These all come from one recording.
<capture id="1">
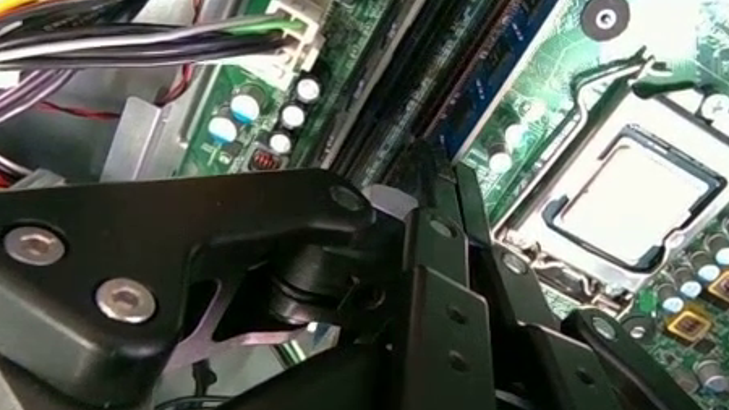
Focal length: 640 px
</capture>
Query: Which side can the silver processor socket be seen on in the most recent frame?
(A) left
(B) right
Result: B
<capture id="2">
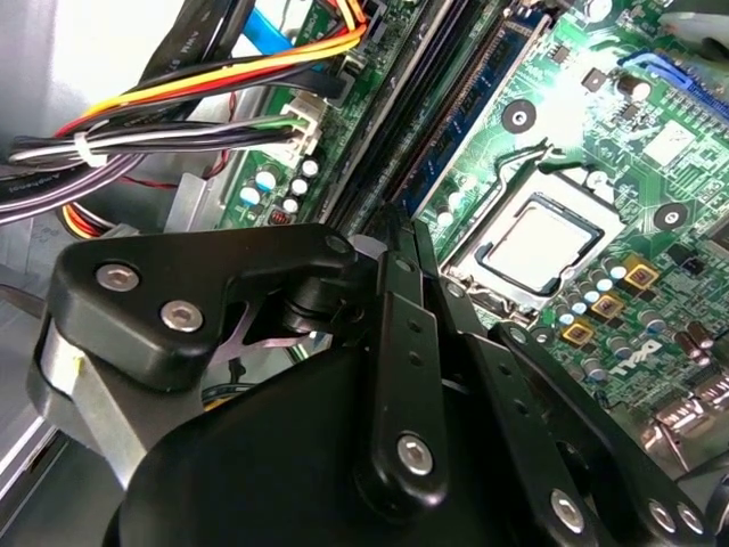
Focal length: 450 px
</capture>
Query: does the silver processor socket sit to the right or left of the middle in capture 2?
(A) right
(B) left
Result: A
